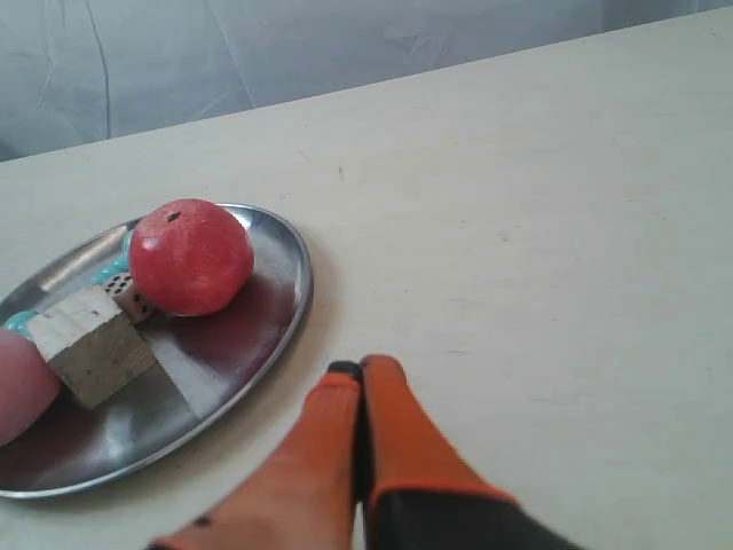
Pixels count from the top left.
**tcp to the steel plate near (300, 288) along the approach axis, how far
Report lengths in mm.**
268

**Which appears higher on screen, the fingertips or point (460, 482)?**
the fingertips

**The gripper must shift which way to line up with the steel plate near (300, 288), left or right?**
left

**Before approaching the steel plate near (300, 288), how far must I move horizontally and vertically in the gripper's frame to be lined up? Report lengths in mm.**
left 42 and down 92

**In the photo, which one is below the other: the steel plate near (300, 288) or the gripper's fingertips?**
the gripper's fingertips

